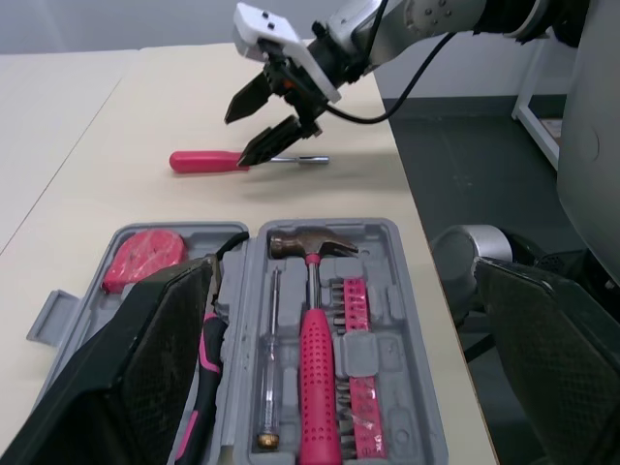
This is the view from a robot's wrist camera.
Input: Estimate the distance that separates the surface at (593, 346) and the surface at (244, 279). Answer in m. Use a full sentence.
Output: The direct distance between the surface at (593, 346) and the surface at (244, 279) works out to 0.253 metres.
Input: Distance of the surface at (385, 277) from camera < 0.51 metres? Reply YES or NO.
Output: YES
Input: Find out if the surface at (151, 253) is farther than 0.2 metres from the camera
Reply YES or NO.
Output: YES
Input: Which of the surface at (203, 414) and the surface at (593, 346) is the camera farther from? Use a full sentence.
Output: In this photo, of the surface at (203, 414) and the surface at (593, 346), the more distant one is the surface at (203, 414).
Input: Which would the camera see as farther away: the surface at (244, 279) or the surface at (334, 369)? Use a full sentence.
Output: Of the two, the surface at (244, 279) and the surface at (334, 369), the farther is the surface at (244, 279).
Input: Give the depth of the surface at (441, 429) relative to the camera. Answer in m. Use a full sentence.
Output: The surface at (441, 429) lies at roughly 0.215 metres from the camera.
Input: Could you work out the distance between the surface at (203, 414) and the surface at (334, 369) in m? Use a full sentence.
Output: The real-world distance between the surface at (203, 414) and the surface at (334, 369) is approximately 0.086 metres.
Input: Can you measure the surface at (151, 253) to the surface at (385, 277) in m? Use a full sentence.
Output: The distance from the surface at (151, 253) to the surface at (385, 277) is 0.190 metres.
